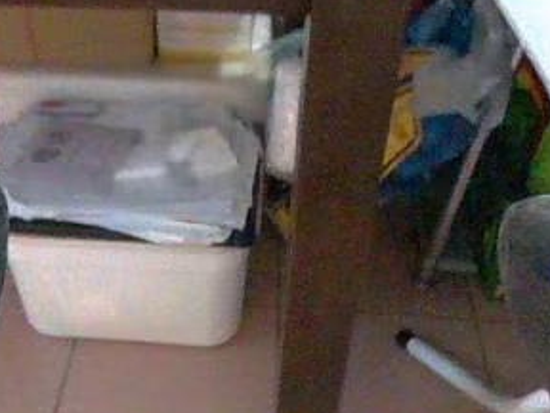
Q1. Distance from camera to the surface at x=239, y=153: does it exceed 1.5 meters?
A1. No

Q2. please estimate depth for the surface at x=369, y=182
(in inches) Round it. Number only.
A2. 23

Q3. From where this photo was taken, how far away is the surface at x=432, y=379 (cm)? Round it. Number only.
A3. 103

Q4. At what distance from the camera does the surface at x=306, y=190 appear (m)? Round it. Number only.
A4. 0.59

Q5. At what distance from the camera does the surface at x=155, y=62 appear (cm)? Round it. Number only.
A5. 101

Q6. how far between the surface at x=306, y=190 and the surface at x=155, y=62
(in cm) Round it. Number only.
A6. 49

